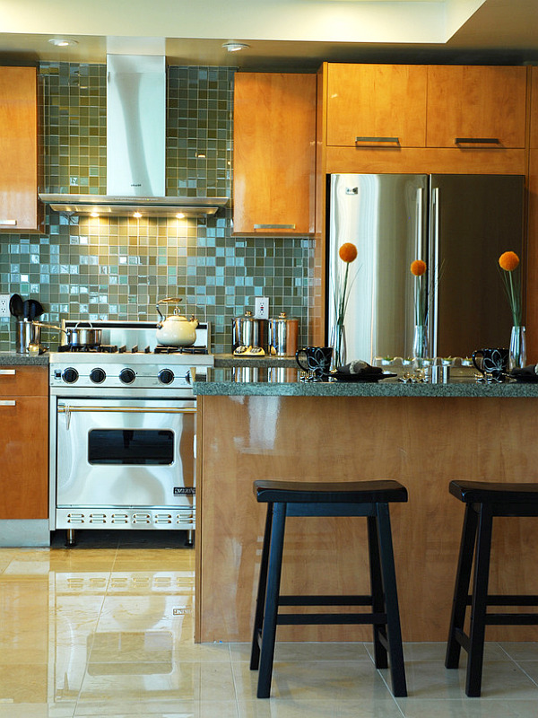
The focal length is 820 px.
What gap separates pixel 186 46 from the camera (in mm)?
4340

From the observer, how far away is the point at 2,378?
13.4ft

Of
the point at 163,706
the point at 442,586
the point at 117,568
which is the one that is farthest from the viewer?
the point at 117,568

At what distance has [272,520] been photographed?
243cm

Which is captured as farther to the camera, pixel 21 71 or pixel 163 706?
pixel 21 71

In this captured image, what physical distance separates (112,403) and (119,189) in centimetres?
118

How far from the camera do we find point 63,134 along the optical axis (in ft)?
15.4

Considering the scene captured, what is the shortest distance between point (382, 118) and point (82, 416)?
216cm

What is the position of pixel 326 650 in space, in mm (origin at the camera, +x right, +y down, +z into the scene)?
(197, 989, 2803)

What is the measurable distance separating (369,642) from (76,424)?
191 cm

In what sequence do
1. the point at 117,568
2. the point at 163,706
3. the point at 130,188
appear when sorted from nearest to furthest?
the point at 163,706
the point at 117,568
the point at 130,188

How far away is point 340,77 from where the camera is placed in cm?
426

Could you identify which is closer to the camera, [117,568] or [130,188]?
[117,568]

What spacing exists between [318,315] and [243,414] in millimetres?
1735

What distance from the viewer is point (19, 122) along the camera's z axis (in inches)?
174

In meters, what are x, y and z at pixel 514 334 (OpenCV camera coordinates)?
(0.83, -0.08, 2.80)

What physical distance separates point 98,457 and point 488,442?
6.79 ft

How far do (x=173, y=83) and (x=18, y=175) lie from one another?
1.05 metres

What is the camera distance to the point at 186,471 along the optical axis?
13.6 ft

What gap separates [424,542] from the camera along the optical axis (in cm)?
286

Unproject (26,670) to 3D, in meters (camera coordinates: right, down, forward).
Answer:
(-0.77, 0.98, 2.60)

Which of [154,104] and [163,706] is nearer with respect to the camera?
[163,706]

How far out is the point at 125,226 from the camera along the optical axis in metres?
4.84
